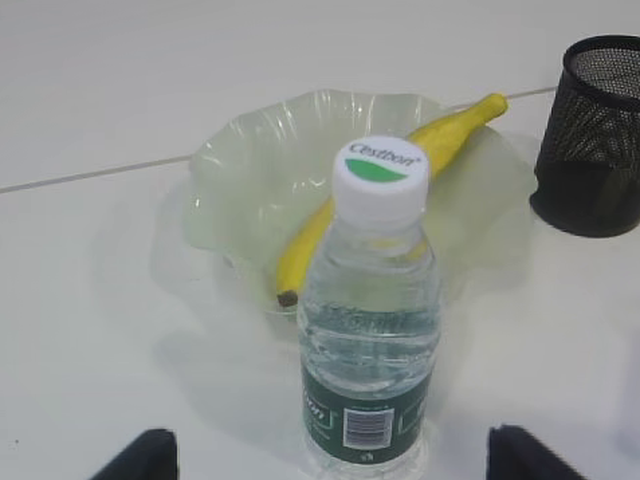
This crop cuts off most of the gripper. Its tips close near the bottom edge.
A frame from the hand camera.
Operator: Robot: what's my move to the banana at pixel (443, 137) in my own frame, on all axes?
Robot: 7.6 cm right, 1.7 cm up and 33.9 cm forward
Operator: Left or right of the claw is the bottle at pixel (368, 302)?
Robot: right
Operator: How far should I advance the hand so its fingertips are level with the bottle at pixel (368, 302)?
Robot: approximately 12.3 cm
